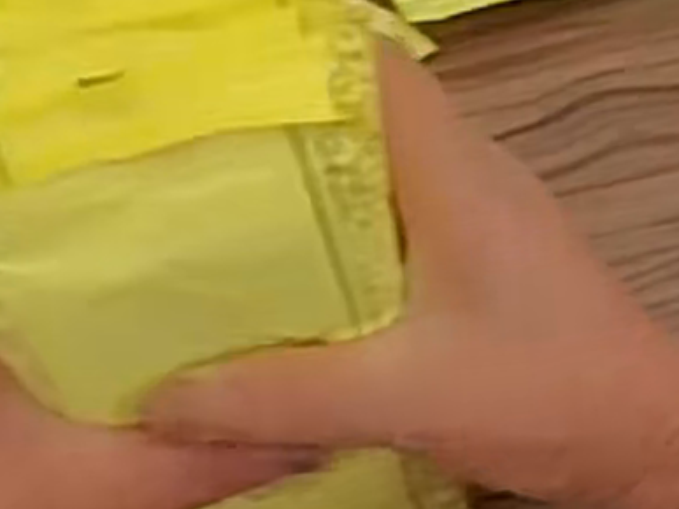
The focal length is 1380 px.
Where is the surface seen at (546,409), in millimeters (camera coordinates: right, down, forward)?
(47, 35, 309)

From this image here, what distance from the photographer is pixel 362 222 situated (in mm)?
287

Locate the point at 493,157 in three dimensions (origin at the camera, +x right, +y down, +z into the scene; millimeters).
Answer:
(37, -24, 332)

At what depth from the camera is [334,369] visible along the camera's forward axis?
31.4 cm

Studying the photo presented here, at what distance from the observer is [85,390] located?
0.306 meters

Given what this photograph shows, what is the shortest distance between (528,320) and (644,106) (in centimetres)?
21.0

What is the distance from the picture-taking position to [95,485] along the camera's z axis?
315 millimetres

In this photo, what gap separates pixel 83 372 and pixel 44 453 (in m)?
0.021

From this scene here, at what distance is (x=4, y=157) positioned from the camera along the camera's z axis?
0.274 metres

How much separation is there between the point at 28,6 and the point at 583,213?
23.8 centimetres

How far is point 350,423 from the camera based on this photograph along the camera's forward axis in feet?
1.017

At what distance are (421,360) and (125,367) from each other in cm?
6.4

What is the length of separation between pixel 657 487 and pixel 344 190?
10.0 cm

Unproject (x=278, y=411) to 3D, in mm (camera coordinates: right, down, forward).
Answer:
(-13, 35, 309)

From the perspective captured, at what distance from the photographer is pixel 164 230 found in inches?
11.05

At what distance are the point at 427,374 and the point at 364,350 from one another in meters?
0.015

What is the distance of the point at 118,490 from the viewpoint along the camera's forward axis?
317 millimetres

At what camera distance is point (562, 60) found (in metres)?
0.515
